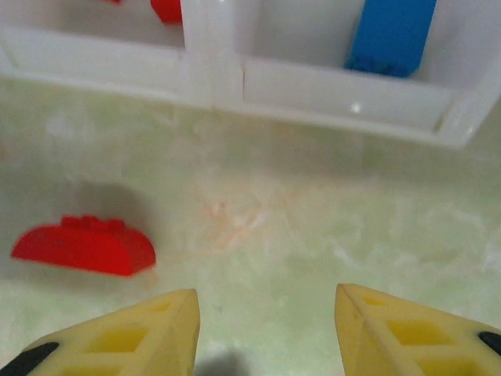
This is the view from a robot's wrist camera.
Align with the blue lego at (391, 34): left or right?

Right.

Measured only along the gripper's pointing direction, how far away from the fingertips is the blue lego at (391, 34)?

Approx. 98mm.

Up or down, and how much, to bring the fingers in line with the blue lego at (391, 34) in the wrist camera picture?

Up: 65mm.

